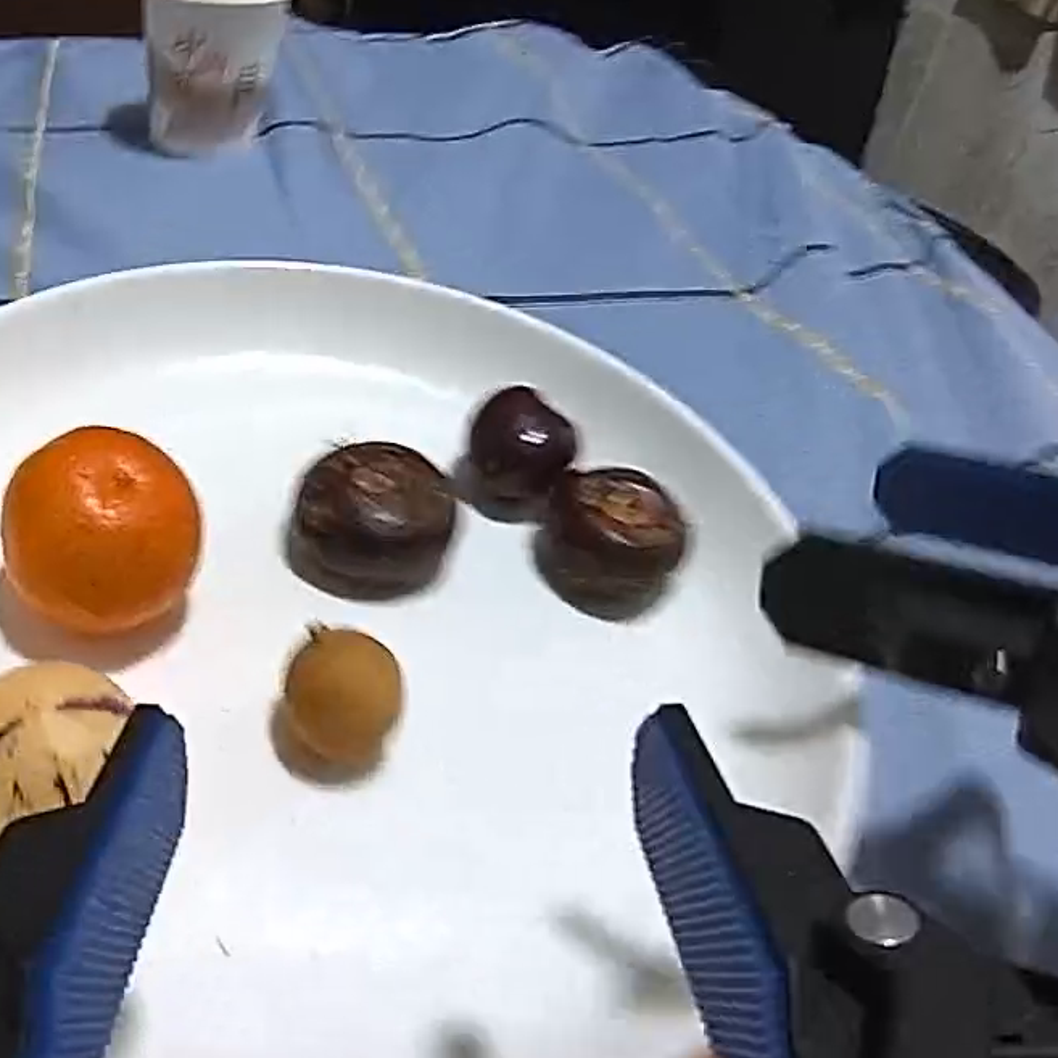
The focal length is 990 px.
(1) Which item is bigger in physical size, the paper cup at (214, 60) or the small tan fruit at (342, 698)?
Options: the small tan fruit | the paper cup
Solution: the paper cup
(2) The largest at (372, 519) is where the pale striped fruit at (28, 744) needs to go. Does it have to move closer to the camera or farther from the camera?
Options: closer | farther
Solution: farther
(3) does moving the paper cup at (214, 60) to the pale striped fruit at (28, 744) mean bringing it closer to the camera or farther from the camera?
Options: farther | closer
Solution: closer
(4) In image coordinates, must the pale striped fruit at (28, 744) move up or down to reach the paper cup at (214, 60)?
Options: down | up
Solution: up
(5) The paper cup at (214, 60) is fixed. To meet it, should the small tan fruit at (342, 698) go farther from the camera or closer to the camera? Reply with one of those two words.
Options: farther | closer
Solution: farther
